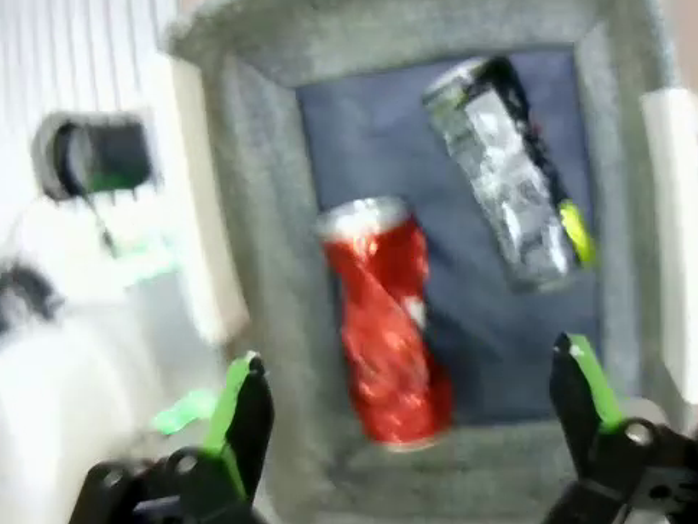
please estimate depth for the black-and-silver can at (x=504, y=169)
In inches, please.
about 9.8 in
Tell me how long the black-and-silver can at (x=504, y=169) is, end to end. In inches, please.
about 5.0 in
What's the distance from my viewpoint to the red can at (x=385, y=329) in inches?
about 10.7 in
